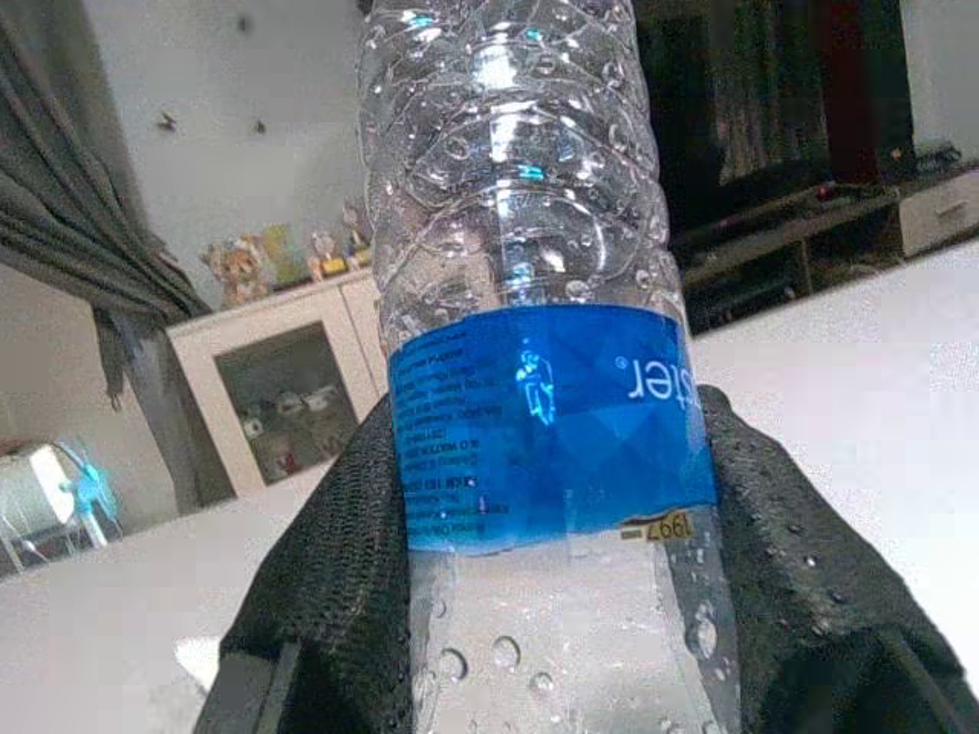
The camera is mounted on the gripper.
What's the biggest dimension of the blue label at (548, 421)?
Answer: I'd put the blue label at (548, 421) at 3.7cm.
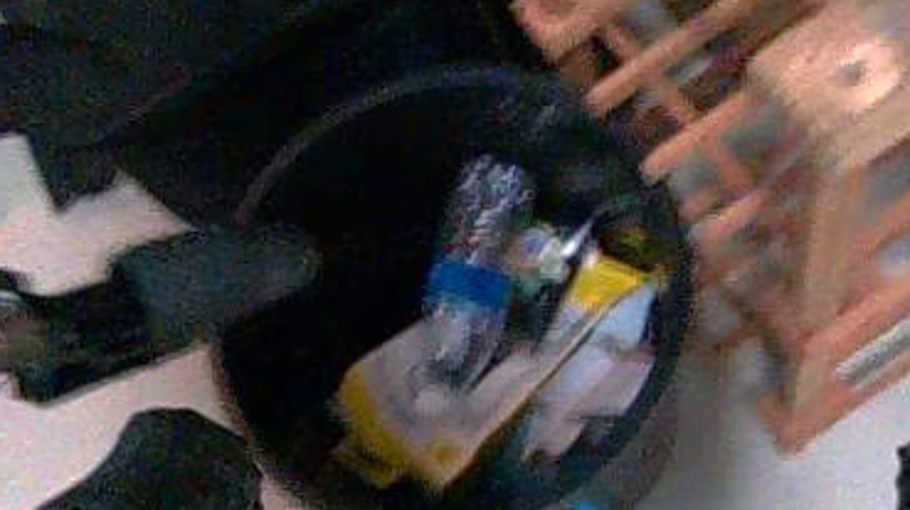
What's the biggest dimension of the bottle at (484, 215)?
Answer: I'd put the bottle at (484, 215) at 13.5cm.
